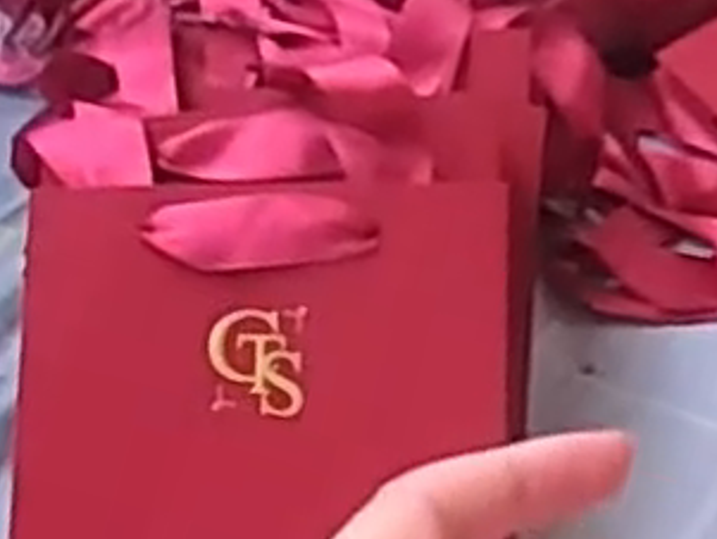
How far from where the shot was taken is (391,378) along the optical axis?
1.451ft

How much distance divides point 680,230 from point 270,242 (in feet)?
0.680

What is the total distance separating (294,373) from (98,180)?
8.5cm

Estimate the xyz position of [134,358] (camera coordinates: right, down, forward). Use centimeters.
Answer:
(-6.4, 2.6, 44.2)

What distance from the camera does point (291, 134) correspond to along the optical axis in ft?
1.561

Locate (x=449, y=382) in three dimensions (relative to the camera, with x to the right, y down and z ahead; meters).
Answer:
(0.025, 0.032, 0.441)

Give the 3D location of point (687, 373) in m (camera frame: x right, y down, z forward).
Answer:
(0.107, 0.035, 0.534)

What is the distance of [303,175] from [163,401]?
85mm

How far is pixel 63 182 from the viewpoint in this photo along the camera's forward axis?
0.460 metres

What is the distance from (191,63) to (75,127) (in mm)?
73

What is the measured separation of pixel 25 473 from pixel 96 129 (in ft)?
0.353

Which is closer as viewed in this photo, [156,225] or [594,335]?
[156,225]

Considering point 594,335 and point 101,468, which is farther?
point 594,335

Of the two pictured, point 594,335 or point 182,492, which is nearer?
point 182,492

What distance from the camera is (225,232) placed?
0.442 metres

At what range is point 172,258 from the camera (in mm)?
447

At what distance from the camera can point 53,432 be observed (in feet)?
1.444

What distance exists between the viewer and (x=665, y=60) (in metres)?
0.605

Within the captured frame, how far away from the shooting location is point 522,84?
53.1 centimetres

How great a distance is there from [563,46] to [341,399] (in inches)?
6.81

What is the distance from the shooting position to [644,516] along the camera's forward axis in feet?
1.554
